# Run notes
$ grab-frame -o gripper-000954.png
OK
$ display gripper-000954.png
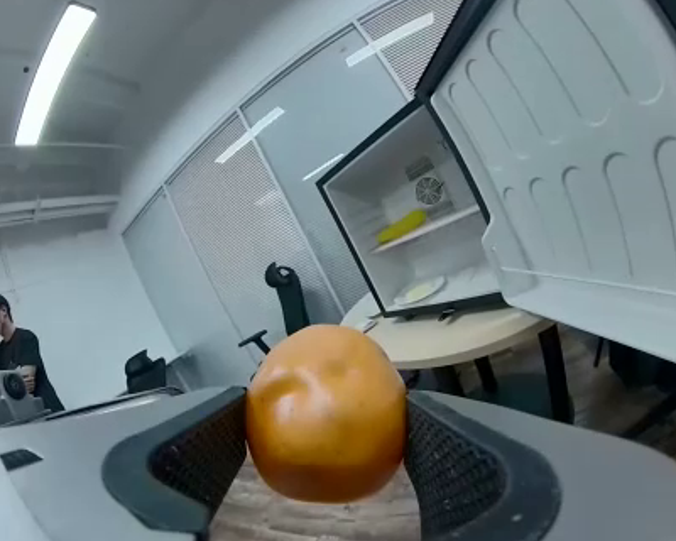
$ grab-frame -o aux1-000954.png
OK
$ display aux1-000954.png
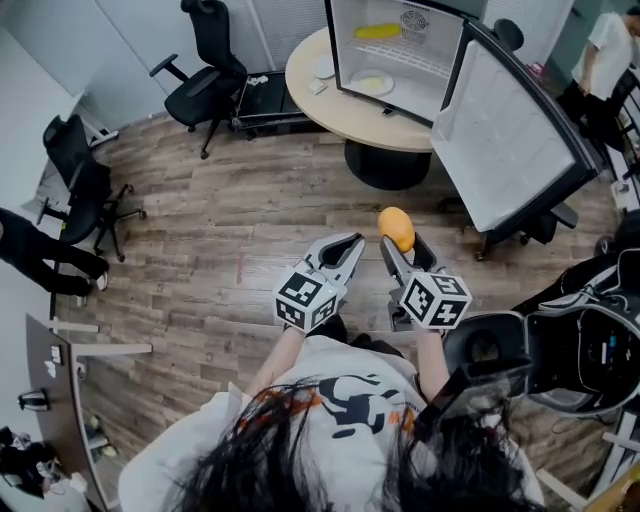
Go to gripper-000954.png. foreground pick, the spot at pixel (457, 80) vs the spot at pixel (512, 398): spot at pixel (457, 80)
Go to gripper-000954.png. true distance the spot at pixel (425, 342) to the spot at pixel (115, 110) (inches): 140
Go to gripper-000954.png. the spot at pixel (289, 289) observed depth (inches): 68
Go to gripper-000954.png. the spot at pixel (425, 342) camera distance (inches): 22
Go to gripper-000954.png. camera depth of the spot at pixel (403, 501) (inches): 32
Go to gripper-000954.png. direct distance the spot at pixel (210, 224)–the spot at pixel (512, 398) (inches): 98
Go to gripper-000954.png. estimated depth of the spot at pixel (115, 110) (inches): 77
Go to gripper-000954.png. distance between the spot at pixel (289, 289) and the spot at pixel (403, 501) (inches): 53
